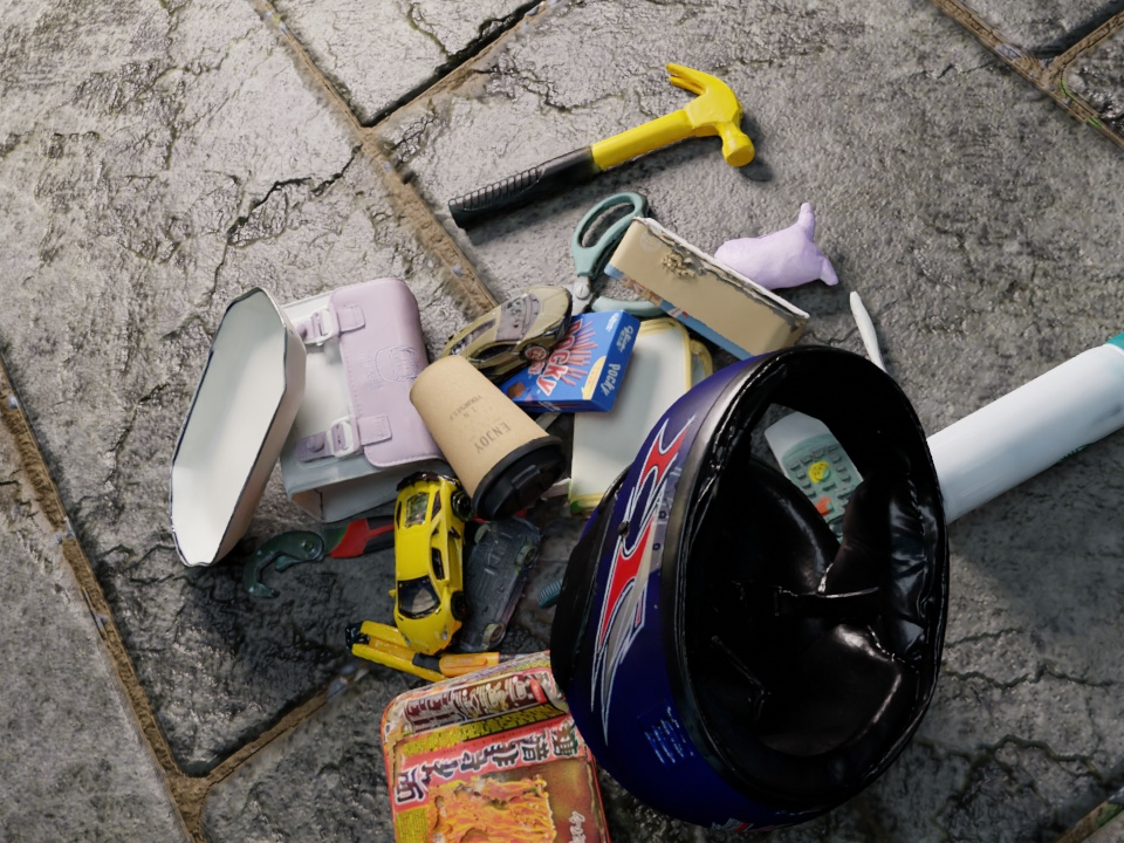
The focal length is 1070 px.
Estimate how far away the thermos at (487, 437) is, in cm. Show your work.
Edge pixels: (448, 355), (532, 505)
True size across the view ≈ 14.3 cm
Size in pixels = √((532 − 448)² + (505 − 355)²) = 172 px
Distance from the camera = focal length × true size / size in pixels = 1070 × 14.3 / 172 = 89.0 cm
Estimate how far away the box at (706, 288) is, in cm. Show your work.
Edge pixels: (622, 238), (795, 343)
True size across the view ≈ 17.2 cm
Size in pixels = √((795 − 622)² + (343 − 238)²) = 202 px
Distance from the camera = focal length × true size / size in pixels = 1070 × 17.2 / 202 = 91.1 cm
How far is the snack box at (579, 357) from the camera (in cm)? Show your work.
Edge pixels: (530, 412), (634, 316)
True size across the view ≈ 12.3 cm
Size in pixels = √((634 − 530)² + (412 − 316)²) = 142 px
Distance from the camera = focal length × true size / size in pixels = 1070 × 12.3 / 142 = 92.7 cm
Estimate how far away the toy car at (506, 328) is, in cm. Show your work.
Edge pixels: (445, 356), (558, 286)
True size across the view ≈ 11.8 cm
Size in pixels = √((558 − 445)² + (356 − 286)²) = 133 px
Distance from the camera = focal length × true size / size in pixels = 1070 × 11.8 / 133 = 94.9 cm
